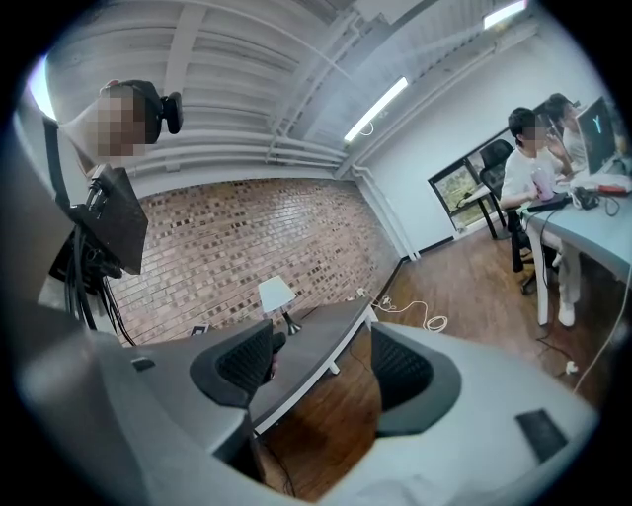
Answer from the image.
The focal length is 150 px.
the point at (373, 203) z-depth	3.3 m
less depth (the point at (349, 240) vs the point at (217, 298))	the point at (217, 298)
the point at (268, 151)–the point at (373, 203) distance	2.6 m
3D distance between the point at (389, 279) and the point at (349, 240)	1.2 m
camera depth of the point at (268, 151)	1.6 m
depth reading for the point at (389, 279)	2.7 m
